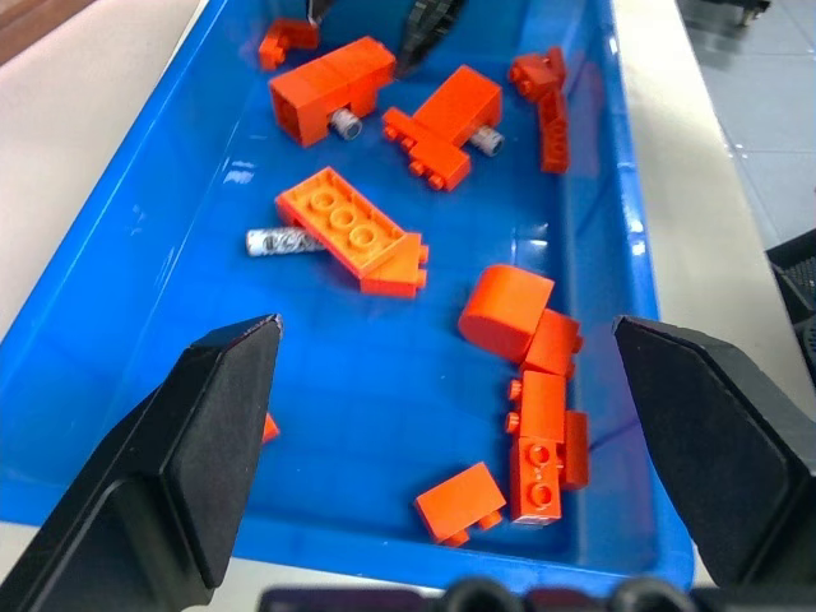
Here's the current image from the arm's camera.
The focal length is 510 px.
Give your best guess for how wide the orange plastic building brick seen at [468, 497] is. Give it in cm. 1.7
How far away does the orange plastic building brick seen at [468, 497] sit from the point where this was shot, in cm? 18.1
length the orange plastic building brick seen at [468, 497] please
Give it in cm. 2.9
